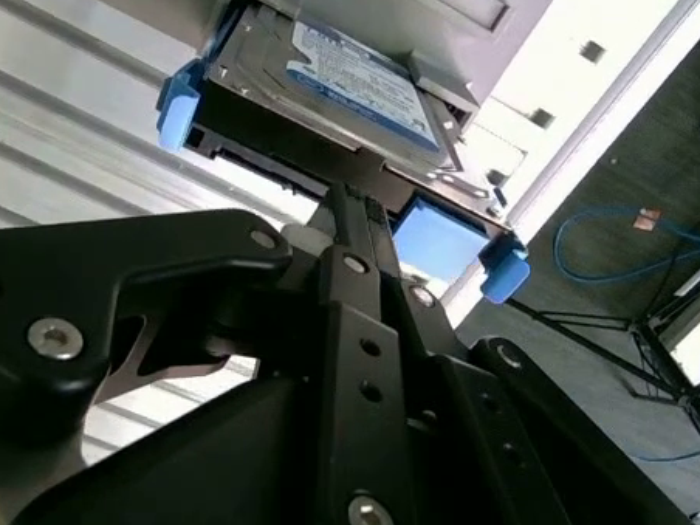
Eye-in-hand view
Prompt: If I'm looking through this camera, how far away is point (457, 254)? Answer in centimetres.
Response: 18.9 centimetres

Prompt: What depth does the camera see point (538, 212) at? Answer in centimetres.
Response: 36.3 centimetres

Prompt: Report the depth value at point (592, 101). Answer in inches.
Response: 13.0 inches

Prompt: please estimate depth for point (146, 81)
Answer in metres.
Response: 0.313 metres

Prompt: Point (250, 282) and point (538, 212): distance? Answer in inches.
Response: 11.3 inches

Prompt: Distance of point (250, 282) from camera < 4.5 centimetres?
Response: no

